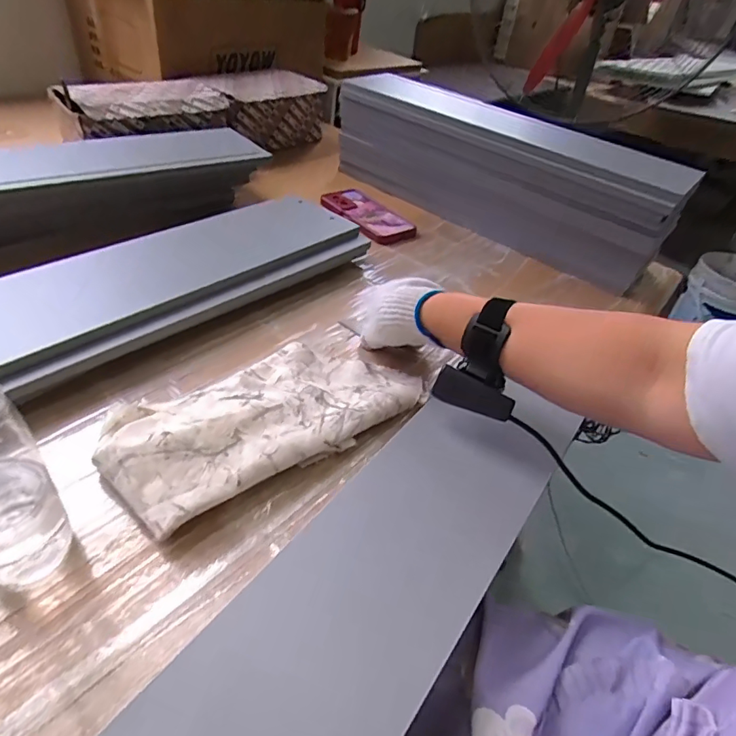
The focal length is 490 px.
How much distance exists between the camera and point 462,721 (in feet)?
1.21

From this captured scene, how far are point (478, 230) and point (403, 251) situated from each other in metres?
0.16

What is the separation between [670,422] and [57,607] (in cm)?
41.8

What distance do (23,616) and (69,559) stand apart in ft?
0.13

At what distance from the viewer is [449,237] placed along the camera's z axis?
0.83 metres

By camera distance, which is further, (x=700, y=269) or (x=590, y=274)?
(x=700, y=269)

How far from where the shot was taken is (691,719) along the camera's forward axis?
229 mm

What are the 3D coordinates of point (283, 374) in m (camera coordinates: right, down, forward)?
(-0.082, 0.007, 0.482)

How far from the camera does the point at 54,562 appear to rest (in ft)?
1.12

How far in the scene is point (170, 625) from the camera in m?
0.32

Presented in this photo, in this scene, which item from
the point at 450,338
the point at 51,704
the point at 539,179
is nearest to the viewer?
the point at 51,704

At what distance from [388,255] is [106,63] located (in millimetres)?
858

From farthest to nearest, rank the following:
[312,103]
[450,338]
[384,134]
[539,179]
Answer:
[312,103]
[384,134]
[539,179]
[450,338]

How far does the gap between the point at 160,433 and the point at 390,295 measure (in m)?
0.24

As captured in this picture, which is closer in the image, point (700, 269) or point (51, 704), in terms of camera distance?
point (51, 704)

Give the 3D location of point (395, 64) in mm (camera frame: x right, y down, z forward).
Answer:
(90, -978, 1596)

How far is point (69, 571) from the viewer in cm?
33.6

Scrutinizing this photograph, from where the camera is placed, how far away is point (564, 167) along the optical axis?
2.345 ft

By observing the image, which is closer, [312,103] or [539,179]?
[539,179]

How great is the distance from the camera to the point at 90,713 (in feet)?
0.91

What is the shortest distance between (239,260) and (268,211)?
0.08 meters

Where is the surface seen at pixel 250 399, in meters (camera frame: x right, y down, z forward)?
(-0.103, 0.027, 0.433)

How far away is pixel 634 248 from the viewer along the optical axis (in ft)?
2.29
